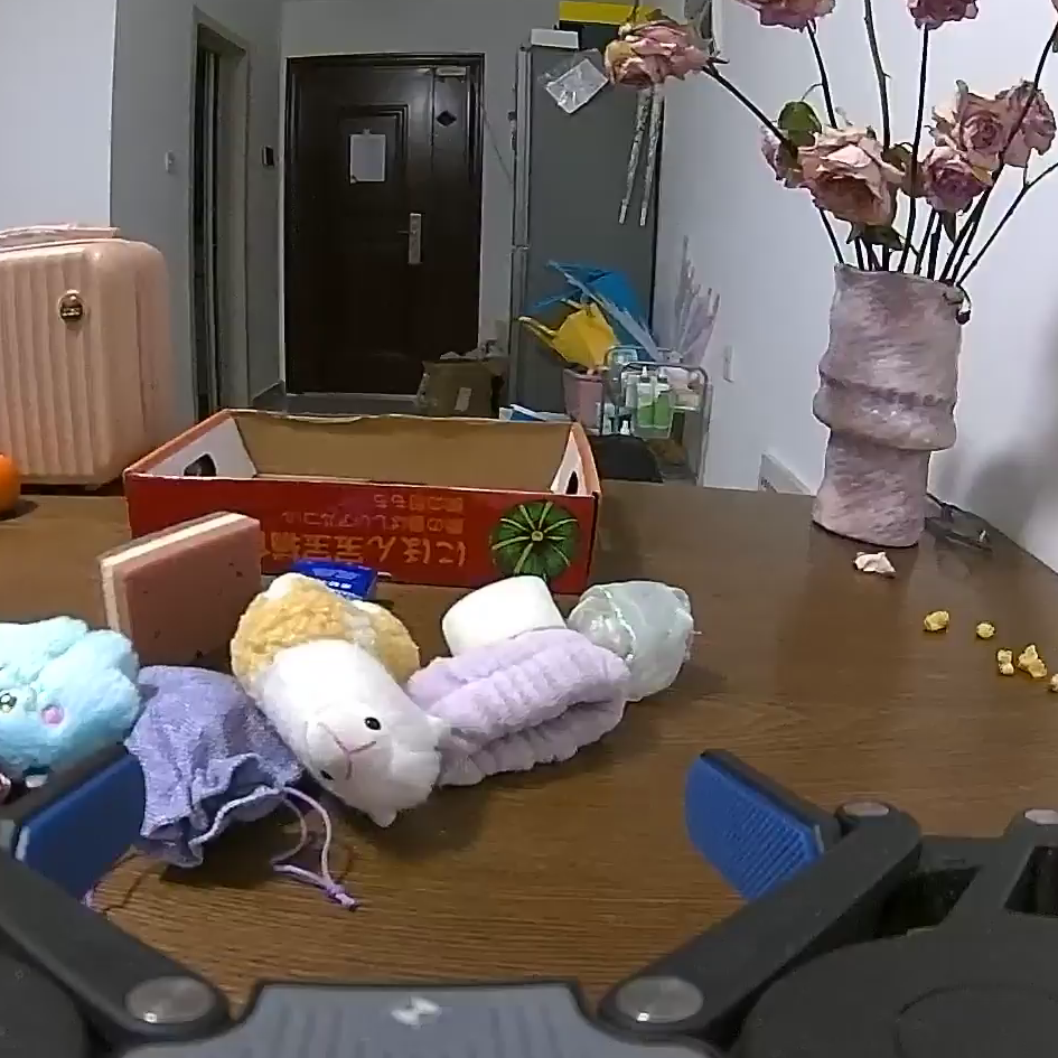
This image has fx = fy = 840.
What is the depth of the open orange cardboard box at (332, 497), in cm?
57.5
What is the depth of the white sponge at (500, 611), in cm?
42.0
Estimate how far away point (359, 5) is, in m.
4.118
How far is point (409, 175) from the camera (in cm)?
456.4
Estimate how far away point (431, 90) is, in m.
4.343
